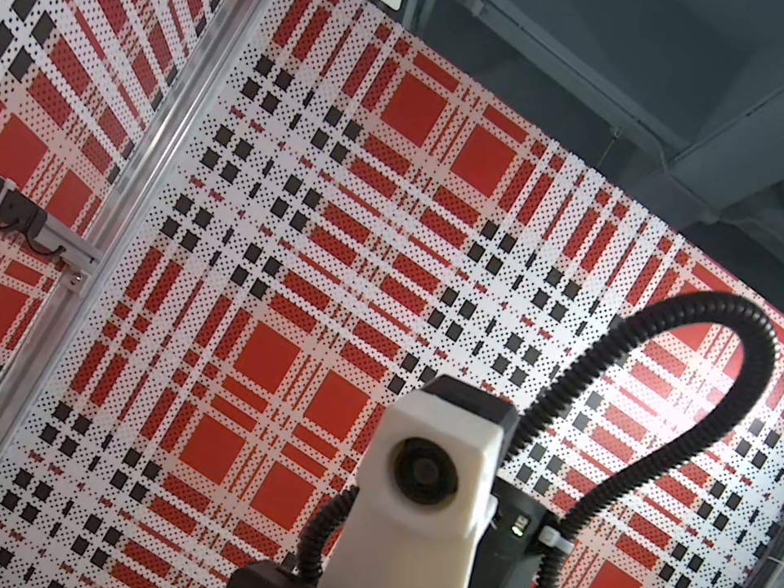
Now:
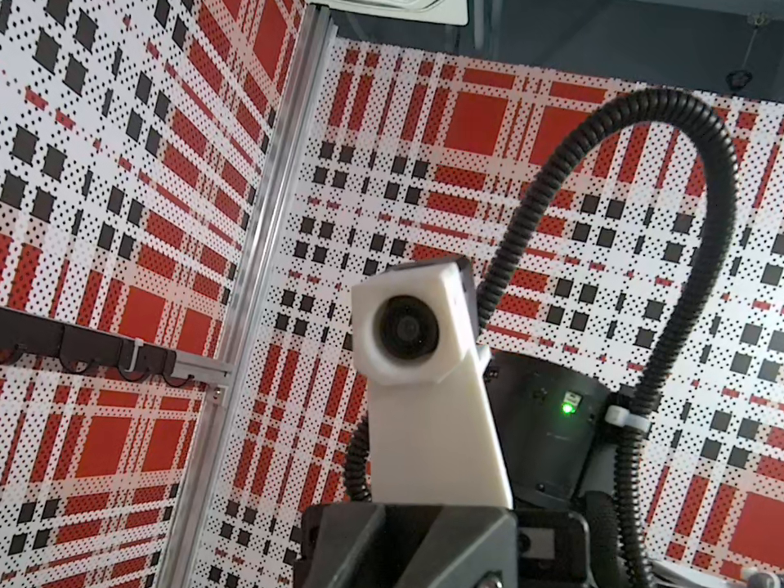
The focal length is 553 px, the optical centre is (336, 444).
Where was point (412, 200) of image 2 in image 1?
[337, 157]
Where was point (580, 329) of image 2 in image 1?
[453, 339]
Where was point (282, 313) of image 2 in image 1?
[172, 218]
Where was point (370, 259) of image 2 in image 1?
[281, 199]
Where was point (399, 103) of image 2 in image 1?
[349, 54]
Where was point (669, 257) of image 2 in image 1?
[537, 302]
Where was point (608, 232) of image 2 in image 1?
[497, 261]
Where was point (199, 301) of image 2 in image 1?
[85, 167]
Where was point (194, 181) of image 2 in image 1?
[118, 27]
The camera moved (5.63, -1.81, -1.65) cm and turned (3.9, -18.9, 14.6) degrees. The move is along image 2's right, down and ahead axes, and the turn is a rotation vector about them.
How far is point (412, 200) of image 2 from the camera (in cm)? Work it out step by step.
In image 1: (337, 157)
Lens distortion: small, but non-square pixels can throw off triangulation
Depth ≈ 76.4 cm
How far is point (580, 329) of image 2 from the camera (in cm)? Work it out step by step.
In image 1: (453, 339)
Lens distortion: small
Without the rotation = (453, 339) rotated by (-3.9, 18.9, -14.6) degrees = (630, 313)
Disparity in x = 630 - 580 = 50 px
Pixels from centre = 630 - 336 = 294 px
Depth = (focal length · move right - pixels from centre · move ahead) / disparity = (553 · 5.63 - 294 · (-1.65)) / 50 = (3113.39 - (-485.1)) / 50 = 3598.49 / 50 = 72.0 cm
